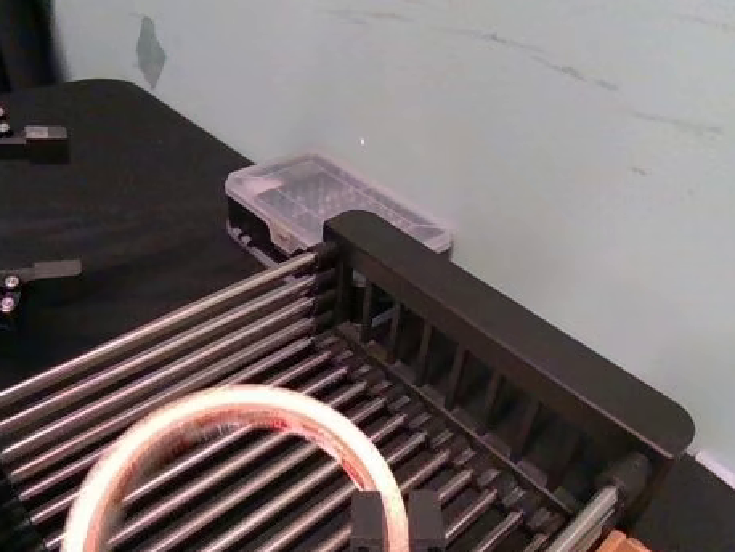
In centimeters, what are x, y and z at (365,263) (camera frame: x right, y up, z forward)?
(-0.1, 0.6, 34.4)

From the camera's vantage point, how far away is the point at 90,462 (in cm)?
30.5

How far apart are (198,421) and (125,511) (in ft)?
0.45

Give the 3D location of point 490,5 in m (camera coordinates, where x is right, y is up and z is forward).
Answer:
(0.067, 0.147, 0.353)

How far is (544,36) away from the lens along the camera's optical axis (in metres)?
0.33

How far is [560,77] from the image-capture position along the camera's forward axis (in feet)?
1.10

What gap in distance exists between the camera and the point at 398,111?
1.434 ft

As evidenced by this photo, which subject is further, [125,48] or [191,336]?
[125,48]

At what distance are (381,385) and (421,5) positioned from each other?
0.23m

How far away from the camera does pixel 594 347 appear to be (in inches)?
14.88

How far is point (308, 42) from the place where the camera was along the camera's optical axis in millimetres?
485

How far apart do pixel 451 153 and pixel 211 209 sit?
0.727 feet

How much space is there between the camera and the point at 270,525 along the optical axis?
0.959 feet

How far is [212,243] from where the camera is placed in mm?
492

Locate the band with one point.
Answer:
(233, 405)

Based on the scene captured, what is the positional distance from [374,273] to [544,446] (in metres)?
0.12

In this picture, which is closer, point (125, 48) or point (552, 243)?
point (552, 243)

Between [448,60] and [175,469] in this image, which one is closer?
[175,469]
